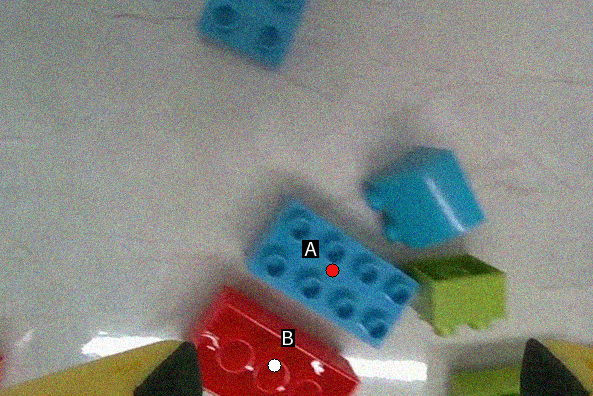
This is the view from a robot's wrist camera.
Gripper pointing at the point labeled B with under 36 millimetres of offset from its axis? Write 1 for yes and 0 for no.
0
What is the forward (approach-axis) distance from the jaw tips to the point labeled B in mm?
67 millimetres.
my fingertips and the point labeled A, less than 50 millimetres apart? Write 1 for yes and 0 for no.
0
